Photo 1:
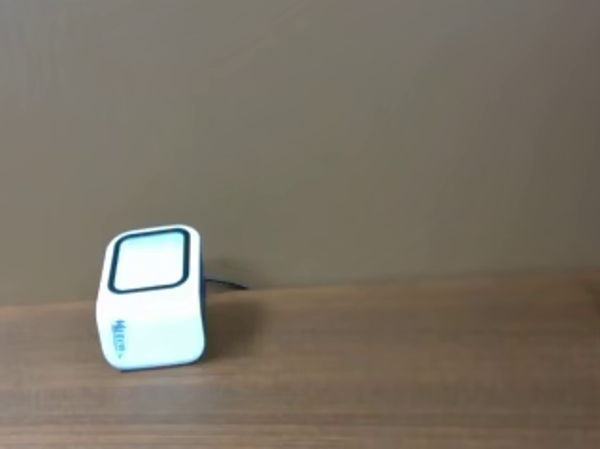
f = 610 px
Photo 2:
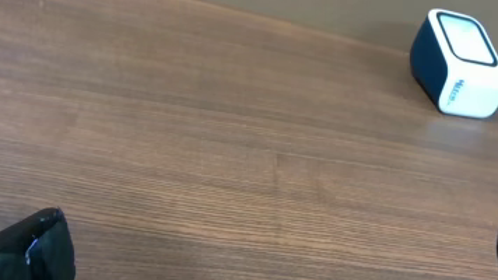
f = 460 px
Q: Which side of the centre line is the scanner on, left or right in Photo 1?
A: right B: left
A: B
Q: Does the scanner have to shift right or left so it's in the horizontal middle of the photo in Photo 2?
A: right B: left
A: B
